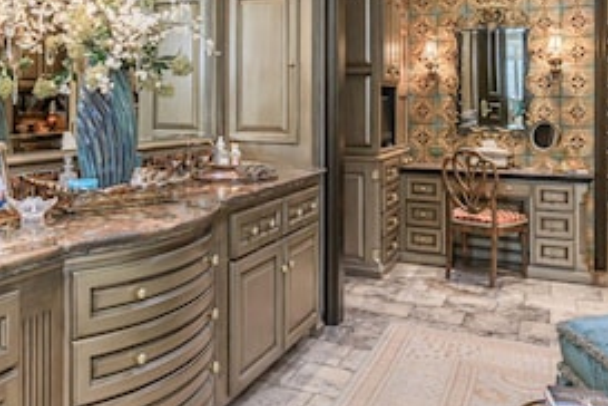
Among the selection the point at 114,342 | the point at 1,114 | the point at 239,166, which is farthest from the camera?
the point at 239,166

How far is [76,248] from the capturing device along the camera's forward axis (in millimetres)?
1791

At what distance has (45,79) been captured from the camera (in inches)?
94.7

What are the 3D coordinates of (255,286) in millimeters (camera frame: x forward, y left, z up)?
(2989, 242, -379)

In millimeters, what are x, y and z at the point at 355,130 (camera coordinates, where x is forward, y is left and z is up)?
(5271, -408, 624)

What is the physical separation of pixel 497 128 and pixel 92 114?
426cm

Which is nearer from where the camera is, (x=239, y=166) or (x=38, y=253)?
(x=38, y=253)

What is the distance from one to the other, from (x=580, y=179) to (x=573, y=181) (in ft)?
0.17

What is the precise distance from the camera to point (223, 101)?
3.94 m

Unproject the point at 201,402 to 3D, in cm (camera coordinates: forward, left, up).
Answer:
(238, 39, -73)

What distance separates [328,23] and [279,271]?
1.58 metres

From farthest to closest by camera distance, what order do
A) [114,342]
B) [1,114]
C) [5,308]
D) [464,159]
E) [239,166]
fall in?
[464,159] > [239,166] > [1,114] > [114,342] > [5,308]

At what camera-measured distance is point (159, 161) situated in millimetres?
3390

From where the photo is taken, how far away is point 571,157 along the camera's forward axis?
5711mm

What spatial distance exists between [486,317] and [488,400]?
4.23ft

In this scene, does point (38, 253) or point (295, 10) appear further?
point (295, 10)

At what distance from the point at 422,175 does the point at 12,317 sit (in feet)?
14.8

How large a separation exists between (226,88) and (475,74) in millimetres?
2808

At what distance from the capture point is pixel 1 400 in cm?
161

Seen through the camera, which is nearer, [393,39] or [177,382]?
[177,382]

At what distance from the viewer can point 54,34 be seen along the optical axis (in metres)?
2.36

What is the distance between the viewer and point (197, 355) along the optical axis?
232 cm

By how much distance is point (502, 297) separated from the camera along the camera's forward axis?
4897 mm
